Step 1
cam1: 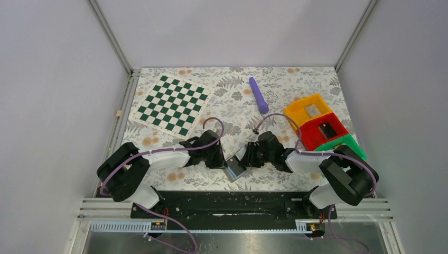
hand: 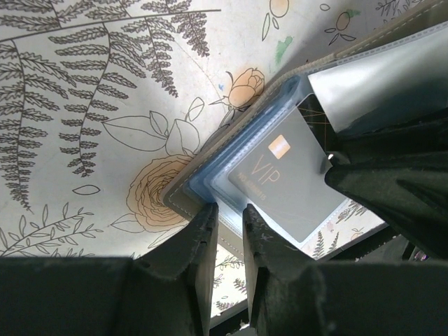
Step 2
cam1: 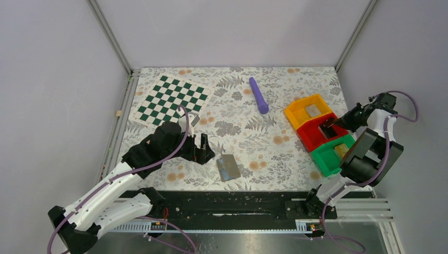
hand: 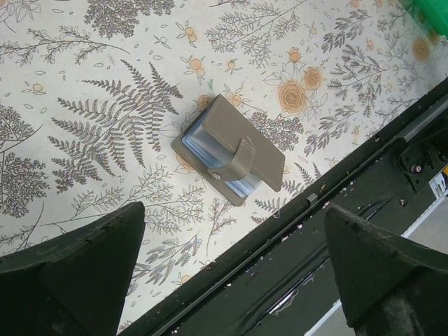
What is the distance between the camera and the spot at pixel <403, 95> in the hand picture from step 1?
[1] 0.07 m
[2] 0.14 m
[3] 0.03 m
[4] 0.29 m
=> 2
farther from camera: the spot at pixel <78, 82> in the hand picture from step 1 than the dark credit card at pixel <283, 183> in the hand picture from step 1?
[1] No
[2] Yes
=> 1
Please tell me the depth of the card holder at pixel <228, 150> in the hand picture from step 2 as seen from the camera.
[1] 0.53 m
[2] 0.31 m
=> 2
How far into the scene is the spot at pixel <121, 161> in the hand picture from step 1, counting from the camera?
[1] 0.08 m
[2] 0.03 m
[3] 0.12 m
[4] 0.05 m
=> 3
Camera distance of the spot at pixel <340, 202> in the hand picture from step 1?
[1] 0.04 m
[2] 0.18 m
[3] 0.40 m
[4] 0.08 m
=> 2
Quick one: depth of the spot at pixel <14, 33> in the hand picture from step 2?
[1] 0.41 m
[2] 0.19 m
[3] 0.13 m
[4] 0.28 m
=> 4
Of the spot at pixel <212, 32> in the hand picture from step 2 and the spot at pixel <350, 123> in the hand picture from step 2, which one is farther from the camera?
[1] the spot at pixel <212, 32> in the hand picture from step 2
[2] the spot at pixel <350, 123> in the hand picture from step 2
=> 2
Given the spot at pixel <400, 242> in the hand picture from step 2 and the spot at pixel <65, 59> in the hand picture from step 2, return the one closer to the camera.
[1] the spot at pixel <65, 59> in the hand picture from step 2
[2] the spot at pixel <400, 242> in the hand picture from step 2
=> 2
